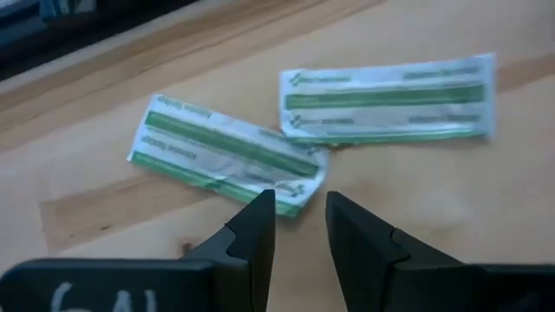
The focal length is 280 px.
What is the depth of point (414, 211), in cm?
12.6
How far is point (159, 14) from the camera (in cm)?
15.5
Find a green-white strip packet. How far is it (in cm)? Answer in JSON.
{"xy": [228, 156], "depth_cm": 13.9}
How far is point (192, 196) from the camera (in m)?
0.139
